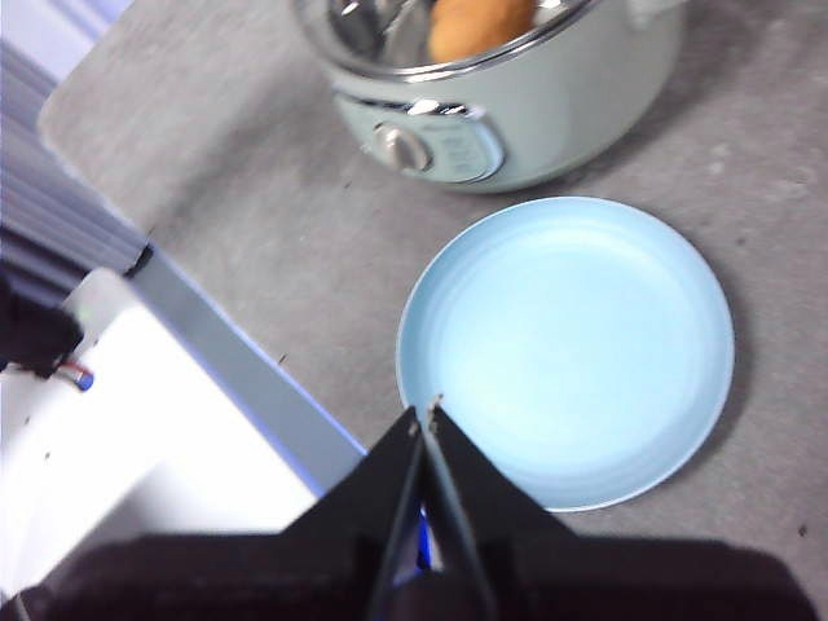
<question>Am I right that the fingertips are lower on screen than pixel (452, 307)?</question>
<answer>Yes.</answer>
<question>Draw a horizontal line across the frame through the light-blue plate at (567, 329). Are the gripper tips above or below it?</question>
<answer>In the frame, the gripper tips are below the light-blue plate at (567, 329).</answer>
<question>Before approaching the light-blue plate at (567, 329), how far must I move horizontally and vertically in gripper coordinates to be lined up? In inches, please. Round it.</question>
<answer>The sideways and vertical offset from the gripper's axis to the light-blue plate at (567, 329) is 4 inches to the right and 3 inches down.</answer>
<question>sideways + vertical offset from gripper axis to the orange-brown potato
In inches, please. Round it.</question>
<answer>1 inch to the right and 4 inches up in the gripper's frame.</answer>
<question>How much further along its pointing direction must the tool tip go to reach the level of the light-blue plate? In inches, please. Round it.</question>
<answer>It's 9 inches.</answer>
